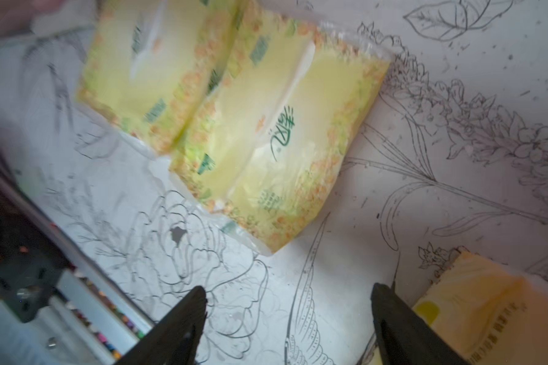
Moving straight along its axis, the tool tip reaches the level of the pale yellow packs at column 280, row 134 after 64 millimetres.
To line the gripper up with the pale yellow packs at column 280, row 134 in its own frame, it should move 6 millimetres to the left and 54 millimetres up.
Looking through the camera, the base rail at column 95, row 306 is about 194 millimetres away.
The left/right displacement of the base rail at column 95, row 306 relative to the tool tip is 184 millimetres to the left.
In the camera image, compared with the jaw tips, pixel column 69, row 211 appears higher.
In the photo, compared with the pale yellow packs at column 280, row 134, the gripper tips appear lower.
